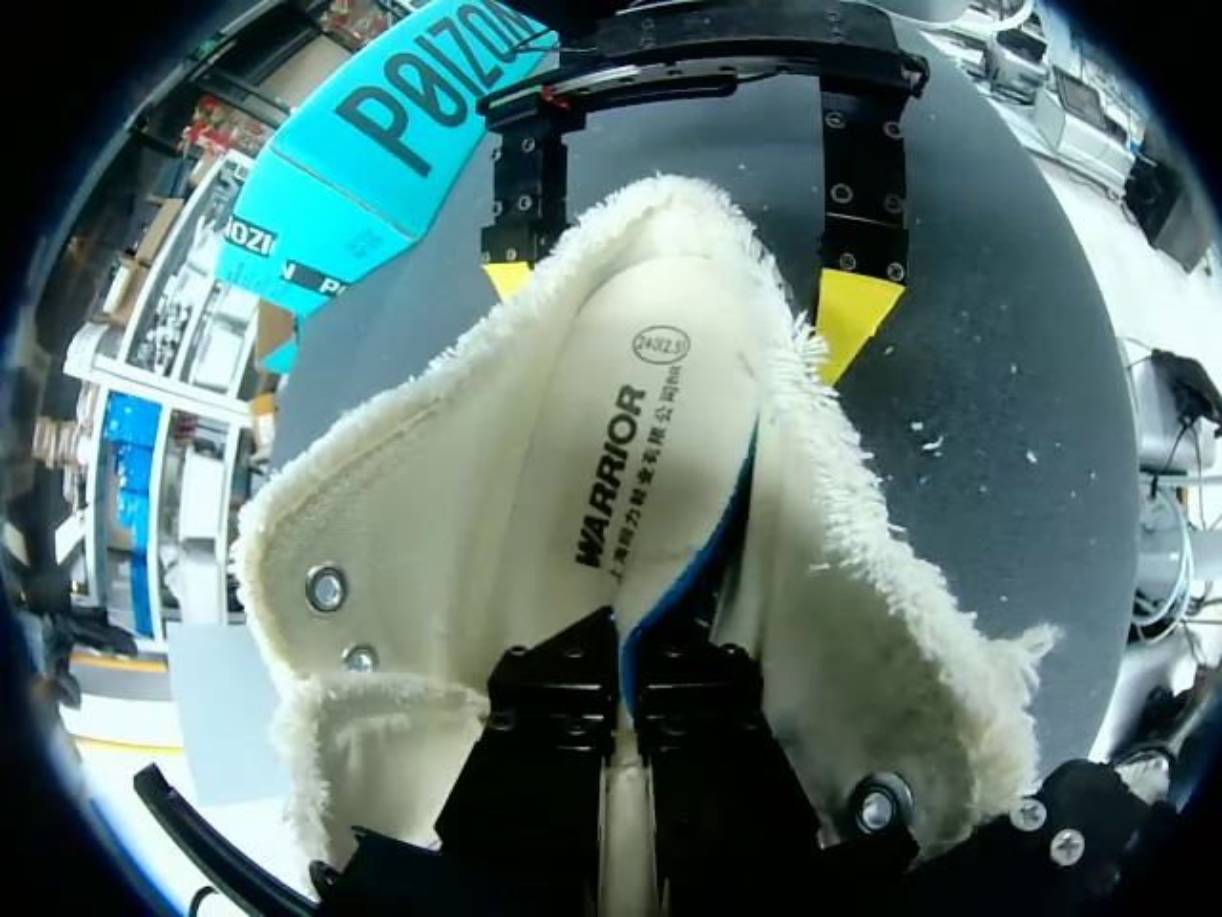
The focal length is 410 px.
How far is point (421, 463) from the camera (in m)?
0.07
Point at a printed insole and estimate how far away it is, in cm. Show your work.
Position in the image: (638, 453)
Opposite edges: (536, 428), (735, 487)
Size in the image = sqrt((735 - 536)^2 + (487 - 428)^2) = 208 px
Real size: about 5.2 cm
Depth = focal length * real size / size in the image = 410 * 5.2 / 208 = 10.2 cm
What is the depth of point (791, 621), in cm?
6.9
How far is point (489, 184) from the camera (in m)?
0.22
